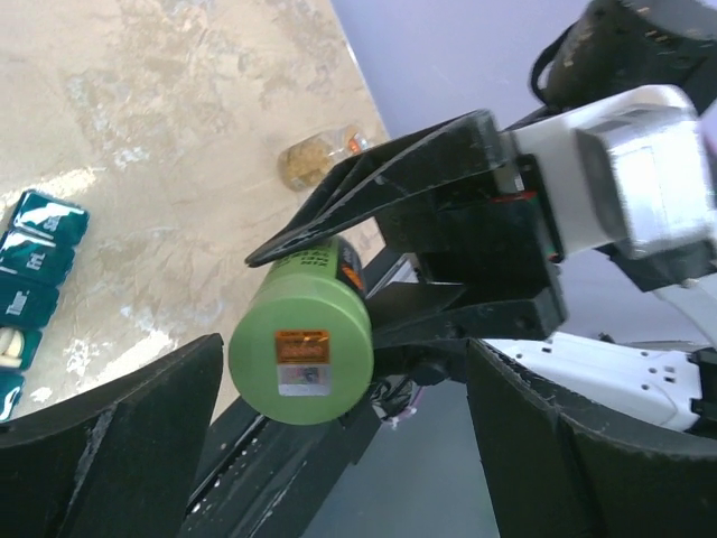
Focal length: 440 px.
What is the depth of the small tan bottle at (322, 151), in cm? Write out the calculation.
True span ~ 10.4 cm
Edge pixels: (282, 181), (359, 126)
Span in pixels = sqrt((359 - 282)**2 + (181 - 126)**2) = 95 px
Depth = focal length * true span / span in pixels = 440 * 10.4 / 95 = 48.2 cm
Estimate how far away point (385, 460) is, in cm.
53.7
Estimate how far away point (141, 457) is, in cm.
9.3
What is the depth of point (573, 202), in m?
0.174
